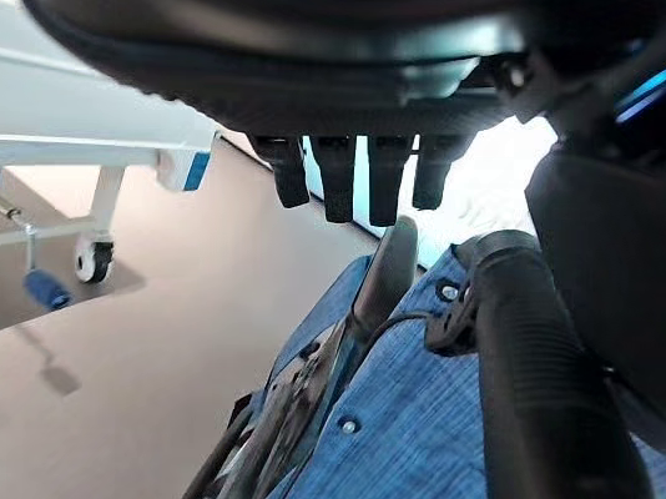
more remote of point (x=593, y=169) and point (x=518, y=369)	Point (x=518, y=369)
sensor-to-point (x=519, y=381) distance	0.091 metres
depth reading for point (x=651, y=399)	0.069 metres
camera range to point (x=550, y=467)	0.073 metres
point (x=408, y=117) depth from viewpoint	0.084 metres
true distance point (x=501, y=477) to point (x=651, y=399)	0.035 metres
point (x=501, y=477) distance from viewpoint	0.081 metres
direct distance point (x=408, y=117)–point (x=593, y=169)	0.039 metres
